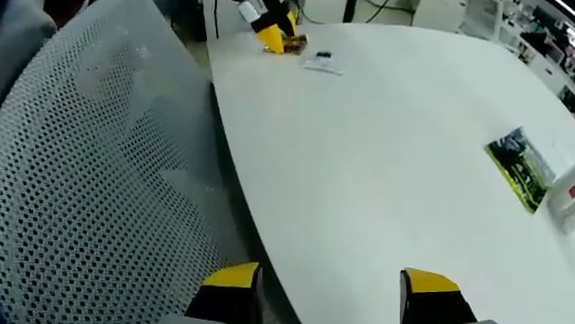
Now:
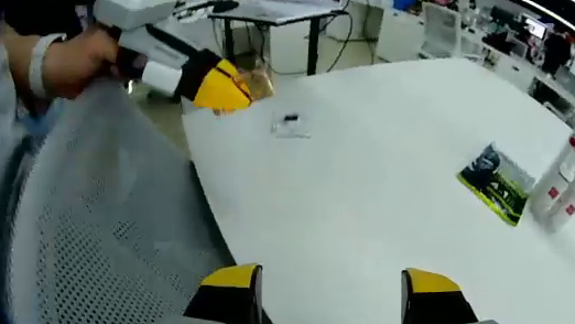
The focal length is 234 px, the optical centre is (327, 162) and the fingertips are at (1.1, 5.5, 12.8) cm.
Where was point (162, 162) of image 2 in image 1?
[181, 80]
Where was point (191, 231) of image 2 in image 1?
[202, 160]
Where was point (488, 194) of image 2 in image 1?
[512, 173]
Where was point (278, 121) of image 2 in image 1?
[309, 57]
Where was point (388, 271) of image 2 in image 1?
[400, 244]
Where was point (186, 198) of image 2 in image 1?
[202, 124]
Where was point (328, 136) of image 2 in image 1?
[361, 78]
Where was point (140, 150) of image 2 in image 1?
[160, 62]
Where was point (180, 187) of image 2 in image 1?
[196, 110]
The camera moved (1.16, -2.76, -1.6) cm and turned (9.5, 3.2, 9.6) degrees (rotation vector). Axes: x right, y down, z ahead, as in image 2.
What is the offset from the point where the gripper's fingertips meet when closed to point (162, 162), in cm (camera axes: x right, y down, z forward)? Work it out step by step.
In image 1: (181, 80)
Lens distortion: too large to triangulate
Depth by eye ~ 21.5 cm
Right of the camera ~ -18.7 cm
Down from the camera ~ 0.0 cm
Offset = (right, down, depth) - fingertips = (-18.7, 0.0, 21.5) - (1.1, 5.5, 12.8) = (-19.8, -5.5, 8.7) cm
Would closing now pinch that exact spot? no
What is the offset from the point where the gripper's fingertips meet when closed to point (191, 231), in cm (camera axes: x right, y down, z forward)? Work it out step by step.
In image 1: (202, 160)
Lens distortion: too large to triangulate
Depth by eye ~ 19.7 cm
Right of the camera ~ -13.7 cm
Down from the camera ~ 7.0 cm
Offset = (right, down, depth) - fingertips = (-13.7, 7.0, 19.7) - (1.1, 5.5, 12.8) = (-14.8, 1.5, 6.9) cm
Would closing now pinch that exact spot? no
